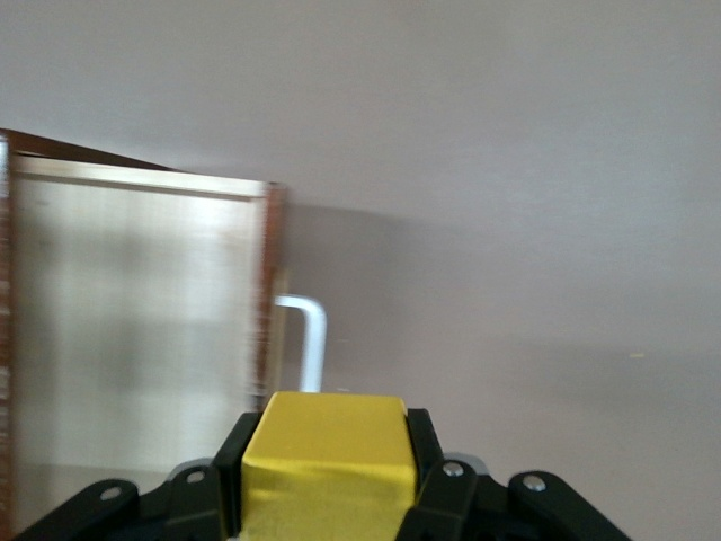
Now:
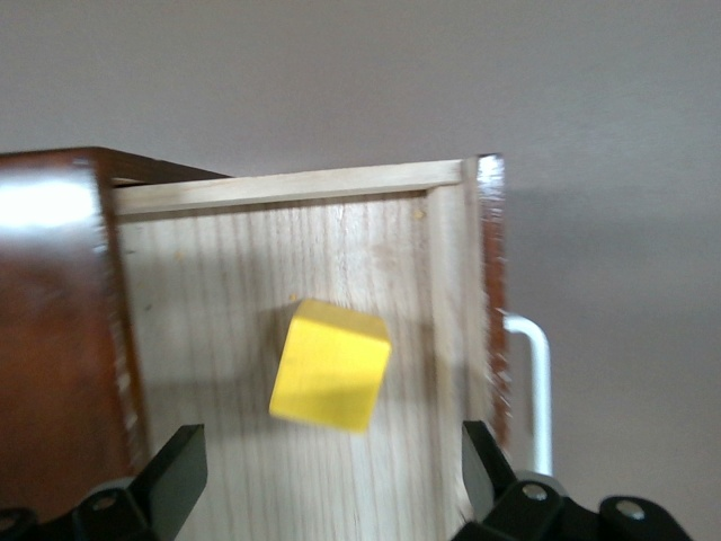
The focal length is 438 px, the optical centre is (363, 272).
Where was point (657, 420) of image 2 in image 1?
[453, 413]
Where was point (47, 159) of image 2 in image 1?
out of view
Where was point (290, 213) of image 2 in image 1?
[164, 197]
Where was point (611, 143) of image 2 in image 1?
[448, 192]
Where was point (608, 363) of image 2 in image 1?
[423, 362]
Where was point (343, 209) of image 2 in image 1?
[204, 201]
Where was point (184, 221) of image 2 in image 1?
[83, 188]
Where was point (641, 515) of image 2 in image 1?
on the gripper
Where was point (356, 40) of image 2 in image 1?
[267, 74]
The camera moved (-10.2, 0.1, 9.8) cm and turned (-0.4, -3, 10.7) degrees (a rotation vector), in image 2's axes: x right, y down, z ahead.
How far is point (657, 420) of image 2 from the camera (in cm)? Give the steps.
Same point in image 1: (453, 413)
Lens distortion: small
Without the rotation = (453, 413) rotated by (0.4, 3, -10.7) degrees = (502, 390)
Shift in x = 502 - 657 = -155 px
Pixels from centre = 502 - 363 = 139 px
Depth = (focal length · move right - pixels from centre · move ahead) / shift = (438 · (-10.2) - 139 · 9.8) / (-155) = (-4467.6 - 1362.2) / (-155) = -5829.8 / (-155) = 37.6 cm
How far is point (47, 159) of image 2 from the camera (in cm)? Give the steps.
Same point in image 1: out of view, so can't triangulate
Depth ≈ 15.6 cm
